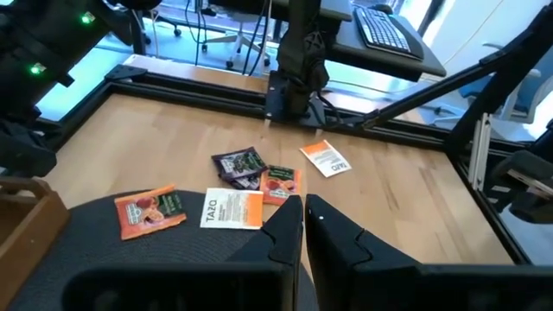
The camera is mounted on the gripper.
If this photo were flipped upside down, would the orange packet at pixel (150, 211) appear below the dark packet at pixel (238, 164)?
no
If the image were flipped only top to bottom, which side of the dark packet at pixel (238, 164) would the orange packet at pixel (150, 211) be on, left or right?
left
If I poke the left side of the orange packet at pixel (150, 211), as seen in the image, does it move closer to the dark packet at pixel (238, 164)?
yes
